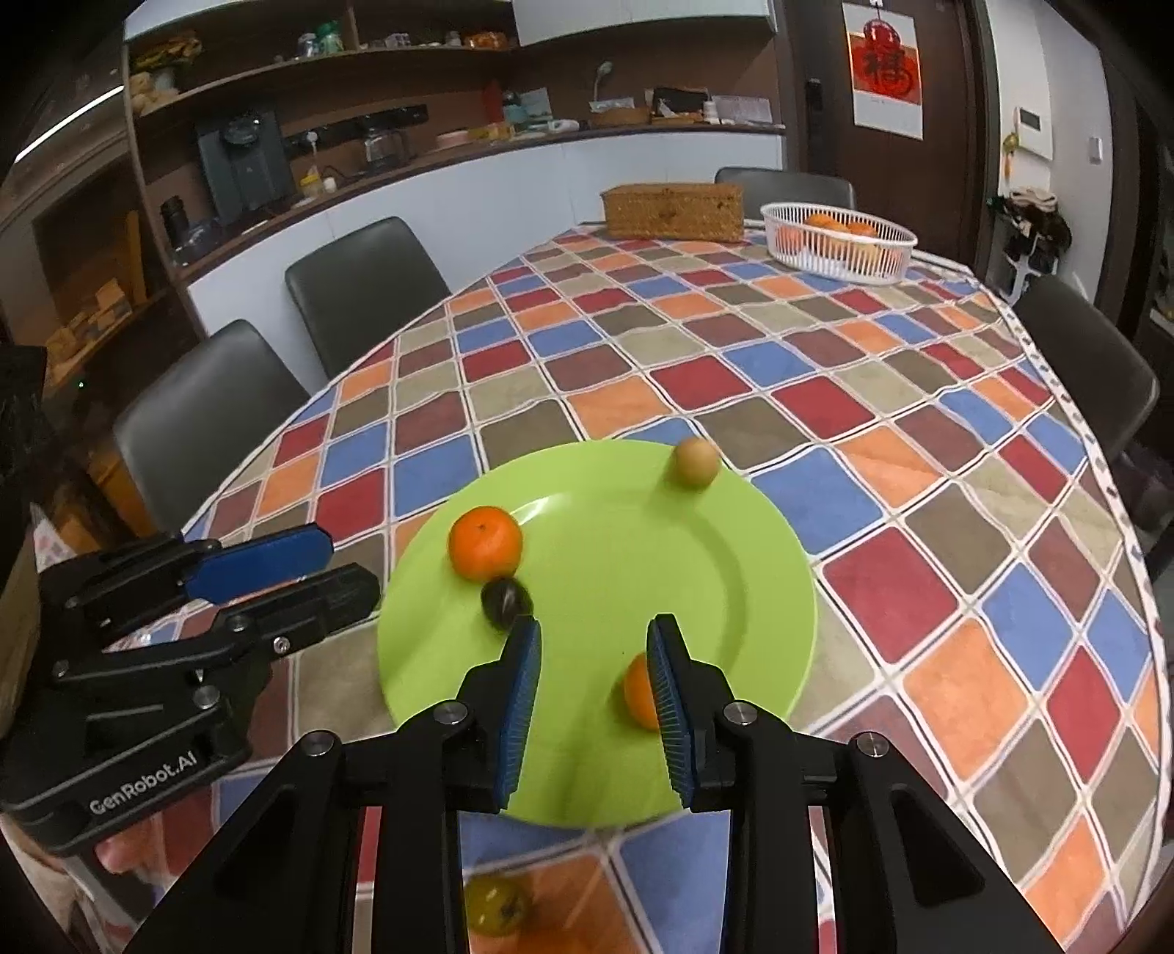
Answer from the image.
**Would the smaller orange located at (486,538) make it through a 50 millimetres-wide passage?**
yes

